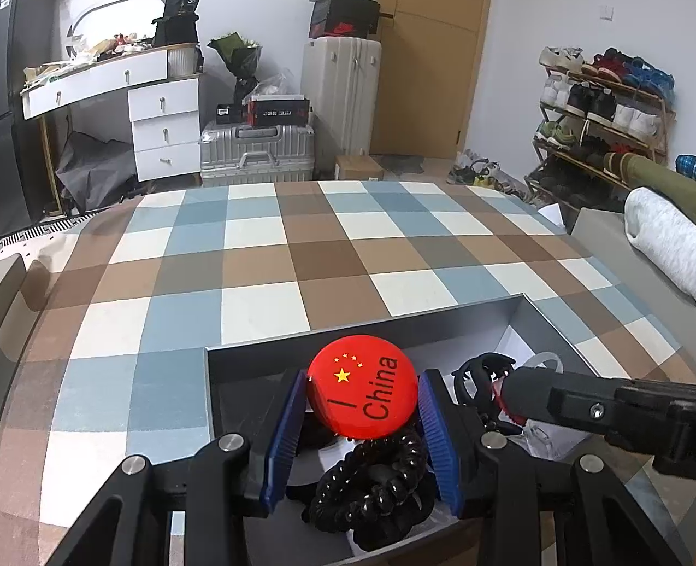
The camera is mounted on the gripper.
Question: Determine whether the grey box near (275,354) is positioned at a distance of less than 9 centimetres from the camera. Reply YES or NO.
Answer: NO

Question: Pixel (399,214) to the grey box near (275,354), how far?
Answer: approx. 30.6 centimetres

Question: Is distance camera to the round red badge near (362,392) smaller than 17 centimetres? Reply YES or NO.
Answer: YES

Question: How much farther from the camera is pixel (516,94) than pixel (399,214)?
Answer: approx. 126.5 centimetres

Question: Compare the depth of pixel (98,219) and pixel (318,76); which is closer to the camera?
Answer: pixel (98,219)

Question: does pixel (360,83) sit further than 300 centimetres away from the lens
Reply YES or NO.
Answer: NO

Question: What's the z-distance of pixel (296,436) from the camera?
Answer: approx. 9.6 centimetres

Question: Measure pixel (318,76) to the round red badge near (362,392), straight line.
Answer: approx. 158.7 centimetres

